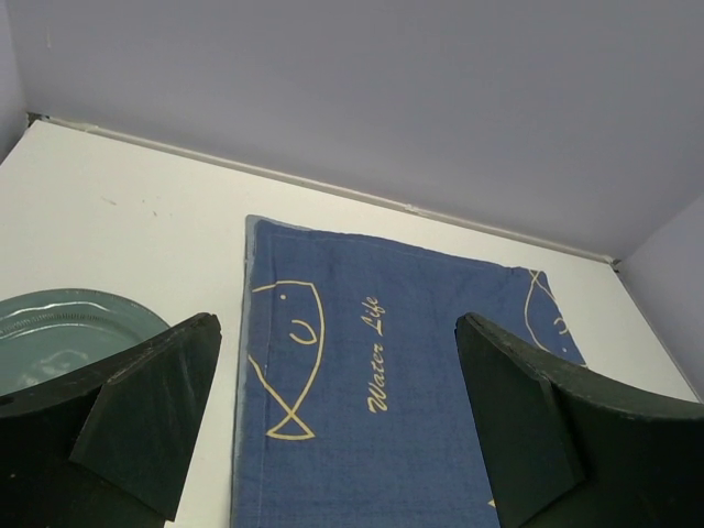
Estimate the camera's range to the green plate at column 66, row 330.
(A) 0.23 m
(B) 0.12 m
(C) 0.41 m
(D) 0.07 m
(C)
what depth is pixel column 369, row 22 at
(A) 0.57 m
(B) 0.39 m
(A)
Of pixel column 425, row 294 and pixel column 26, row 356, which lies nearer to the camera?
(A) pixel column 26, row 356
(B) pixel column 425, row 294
(A)
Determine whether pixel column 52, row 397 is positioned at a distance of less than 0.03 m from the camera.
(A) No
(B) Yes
(A)
